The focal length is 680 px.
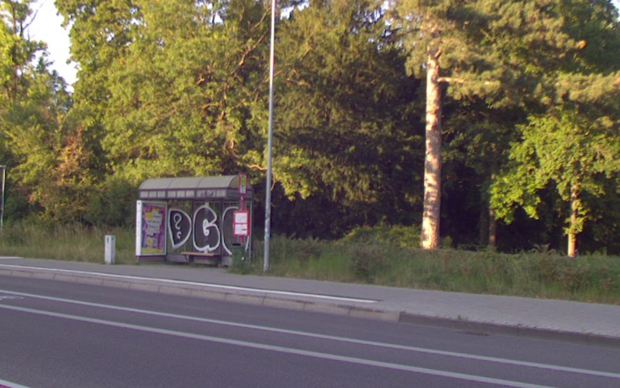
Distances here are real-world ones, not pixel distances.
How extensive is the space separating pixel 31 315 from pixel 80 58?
41628mm

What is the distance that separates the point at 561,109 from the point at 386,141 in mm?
10906

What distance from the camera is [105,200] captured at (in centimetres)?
3777

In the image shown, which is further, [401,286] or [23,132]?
[23,132]

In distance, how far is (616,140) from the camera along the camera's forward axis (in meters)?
39.7

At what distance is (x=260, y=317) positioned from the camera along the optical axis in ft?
39.6

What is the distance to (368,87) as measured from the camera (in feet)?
158

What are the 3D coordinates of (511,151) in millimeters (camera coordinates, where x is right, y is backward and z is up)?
(11695, -42450, 2423)

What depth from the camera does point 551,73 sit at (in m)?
43.1

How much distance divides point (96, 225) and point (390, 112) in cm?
2271

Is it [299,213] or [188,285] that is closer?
[188,285]

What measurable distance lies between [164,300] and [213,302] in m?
1.03

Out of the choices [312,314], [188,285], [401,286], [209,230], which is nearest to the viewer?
[312,314]

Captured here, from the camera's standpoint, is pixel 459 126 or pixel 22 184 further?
pixel 459 126

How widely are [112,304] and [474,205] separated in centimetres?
4274

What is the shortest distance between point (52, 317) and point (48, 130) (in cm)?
3055

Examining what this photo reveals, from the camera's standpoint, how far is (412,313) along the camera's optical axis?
12.5 meters

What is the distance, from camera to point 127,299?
46.0ft

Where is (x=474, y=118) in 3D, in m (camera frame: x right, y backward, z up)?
(11.36, -50.26, 5.14)

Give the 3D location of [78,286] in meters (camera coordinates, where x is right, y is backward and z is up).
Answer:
(-5.84, -16.62, -2.26)

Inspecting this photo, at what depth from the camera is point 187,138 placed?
34.8m

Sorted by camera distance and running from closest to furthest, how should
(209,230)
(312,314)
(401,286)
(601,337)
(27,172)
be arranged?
(601,337) < (312,314) < (401,286) < (209,230) < (27,172)

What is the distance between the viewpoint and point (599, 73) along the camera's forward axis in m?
40.8
